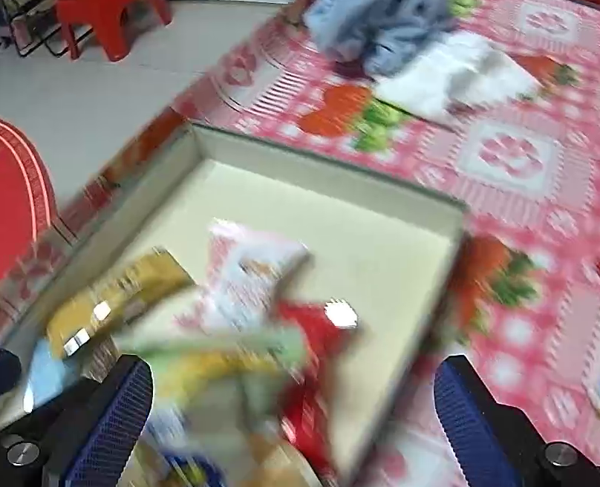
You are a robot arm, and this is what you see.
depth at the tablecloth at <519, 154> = 0.305 metres.
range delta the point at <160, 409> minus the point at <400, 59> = -0.184 metres.
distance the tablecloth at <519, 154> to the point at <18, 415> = 0.387 metres.
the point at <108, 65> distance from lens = 1.705 metres.
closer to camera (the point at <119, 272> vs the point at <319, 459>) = The point at <319, 459>.
